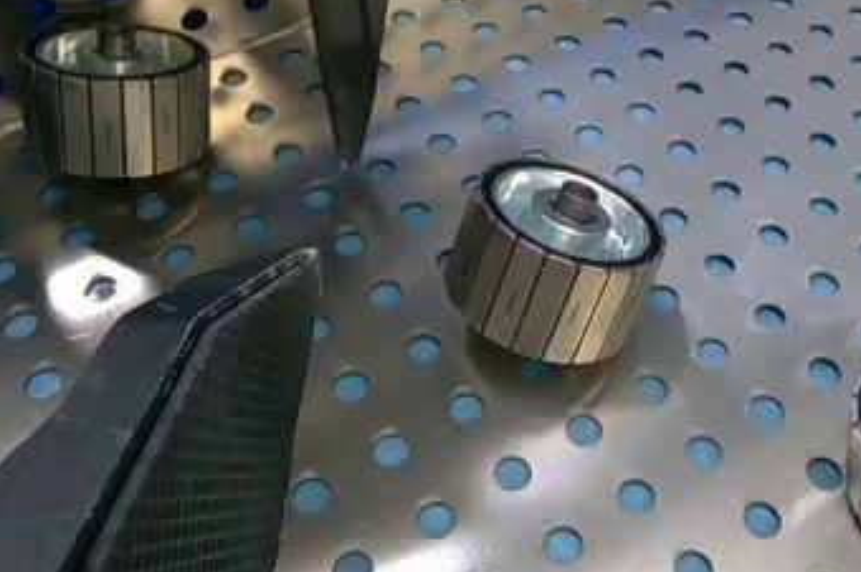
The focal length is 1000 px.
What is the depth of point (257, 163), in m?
0.221
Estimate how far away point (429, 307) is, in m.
0.198
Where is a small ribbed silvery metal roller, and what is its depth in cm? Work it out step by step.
Pixel: (558, 251)
Edges: (460, 232), (647, 295)
Size in the image = √((647 − 460)² + (295 − 232)²) = 197 px
Real size ≈ 3.5 cm
Depth = focal length × real size / size in the image = 1000 × 3.5 / 197 = 17.8 cm
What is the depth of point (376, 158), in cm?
22.5
